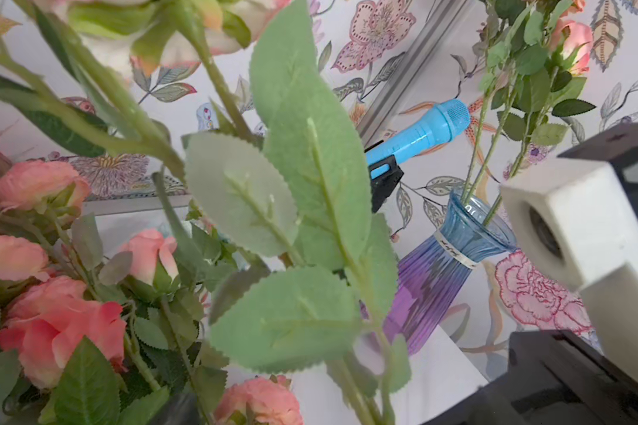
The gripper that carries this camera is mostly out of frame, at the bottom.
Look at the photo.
Operator: The vase at column 434, row 269: nearer than 0.9 meters to the end effector's fingertips? True or false?
Robot: True
